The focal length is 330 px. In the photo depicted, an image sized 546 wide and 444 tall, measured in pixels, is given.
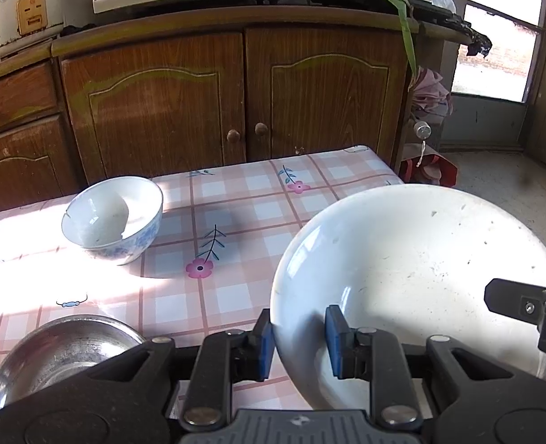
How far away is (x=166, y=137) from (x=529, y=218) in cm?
145.3

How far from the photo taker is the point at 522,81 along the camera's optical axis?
1542mm

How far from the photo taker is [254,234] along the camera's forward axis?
0.417 metres

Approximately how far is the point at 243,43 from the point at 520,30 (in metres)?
1.823

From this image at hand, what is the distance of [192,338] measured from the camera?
0.299 metres

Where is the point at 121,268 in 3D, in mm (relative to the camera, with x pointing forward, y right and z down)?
(369, -182, 53)

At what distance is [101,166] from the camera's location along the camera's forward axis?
2.152 ft

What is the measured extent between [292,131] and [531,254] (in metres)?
0.623

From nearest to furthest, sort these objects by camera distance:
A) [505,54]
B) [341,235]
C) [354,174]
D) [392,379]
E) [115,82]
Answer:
[392,379], [341,235], [354,174], [115,82], [505,54]

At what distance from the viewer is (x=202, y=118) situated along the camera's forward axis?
25.66 inches

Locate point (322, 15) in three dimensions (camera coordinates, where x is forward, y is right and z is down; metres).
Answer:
(0.561, 0.086, -0.407)

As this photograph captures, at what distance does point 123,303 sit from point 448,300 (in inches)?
12.25

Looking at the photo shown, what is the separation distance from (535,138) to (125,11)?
2.245 m

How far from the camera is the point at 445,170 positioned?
106.7 centimetres

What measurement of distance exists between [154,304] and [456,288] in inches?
11.27

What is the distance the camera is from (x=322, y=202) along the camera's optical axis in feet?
1.508

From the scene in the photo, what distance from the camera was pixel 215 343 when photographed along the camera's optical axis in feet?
0.296

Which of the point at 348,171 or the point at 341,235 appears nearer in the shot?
the point at 341,235

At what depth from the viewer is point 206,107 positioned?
2.102ft

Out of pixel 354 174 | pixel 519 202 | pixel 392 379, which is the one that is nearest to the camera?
pixel 392 379

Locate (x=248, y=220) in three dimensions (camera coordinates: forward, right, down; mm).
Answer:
(438, -33, -2)

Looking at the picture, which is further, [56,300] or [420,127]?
[420,127]

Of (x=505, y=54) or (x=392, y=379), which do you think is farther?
(x=505, y=54)
